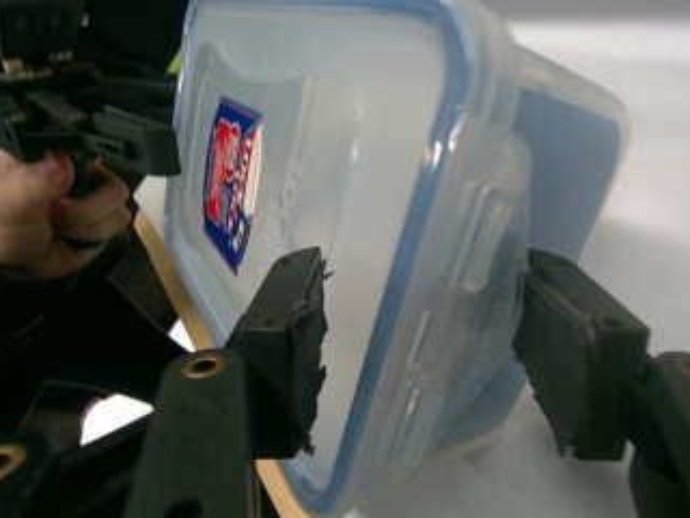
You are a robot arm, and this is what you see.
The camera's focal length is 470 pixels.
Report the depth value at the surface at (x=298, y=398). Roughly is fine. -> 7cm.
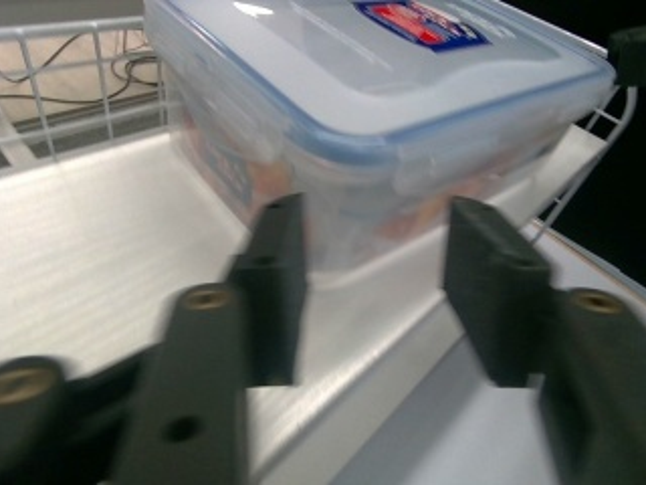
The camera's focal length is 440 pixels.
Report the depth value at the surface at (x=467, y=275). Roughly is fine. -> 10cm.
